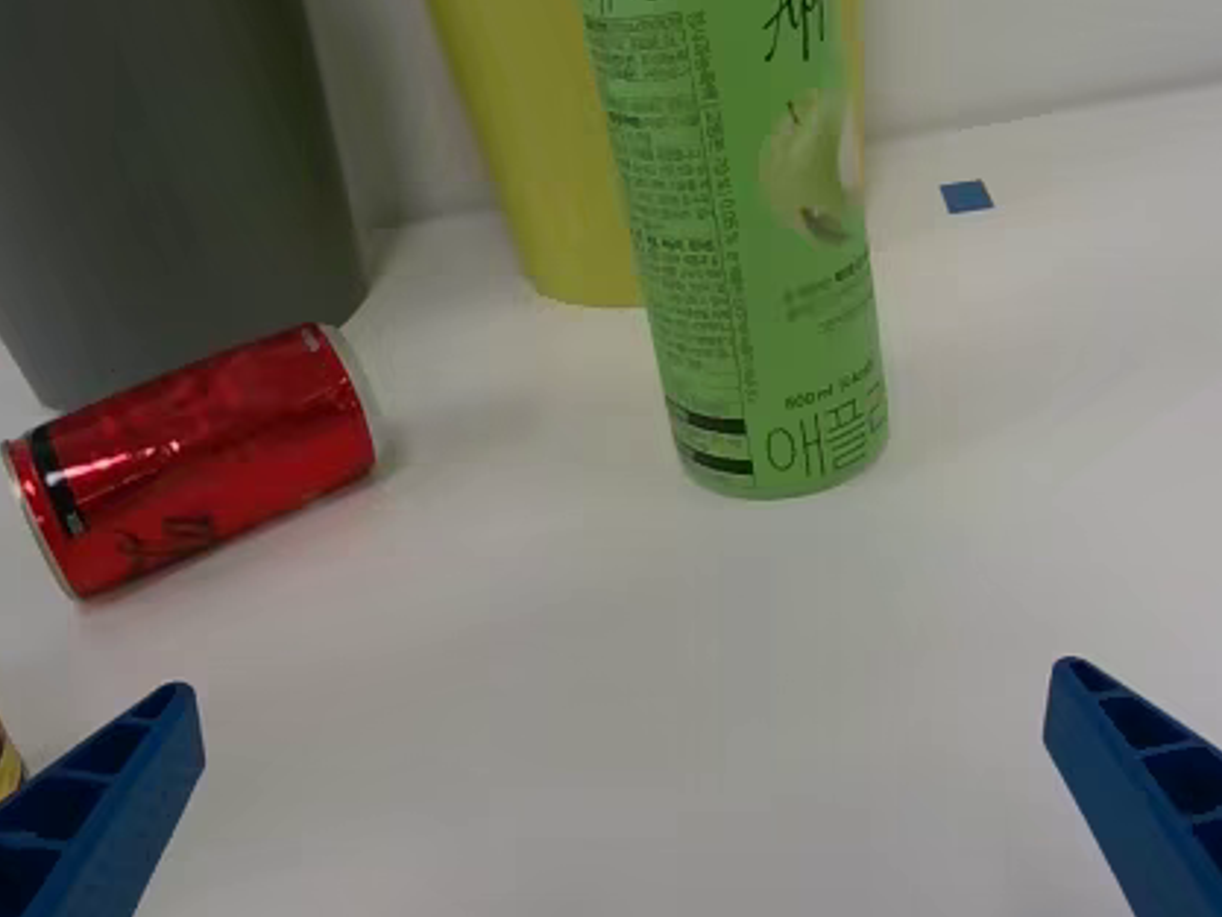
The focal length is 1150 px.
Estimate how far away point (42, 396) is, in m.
0.491
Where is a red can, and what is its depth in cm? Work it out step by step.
Pixel: (118, 490)
Opposite edges: (33, 523), (359, 393)
Span in the image = √((359 - 33)² + (523 - 393)²) = 351 px
Real span ≈ 9.9 cm
Depth = focal length × real span / span in the image = 1150 × 9.9 / 351 = 32.4 cm
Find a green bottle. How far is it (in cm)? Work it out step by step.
Pixel: (710, 7)
Opposite edges: (602, 100), (842, 60)
Span in the image = √((842 - 602)² + (100 - 60)²) = 243 px
Real span ≈ 6.0 cm
Depth = focal length × real span / span in the image = 1150 × 6.0 / 243 = 28.4 cm
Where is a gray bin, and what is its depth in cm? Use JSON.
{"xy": [130, 112], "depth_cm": 42.2}
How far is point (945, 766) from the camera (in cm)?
23.0
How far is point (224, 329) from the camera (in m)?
0.470
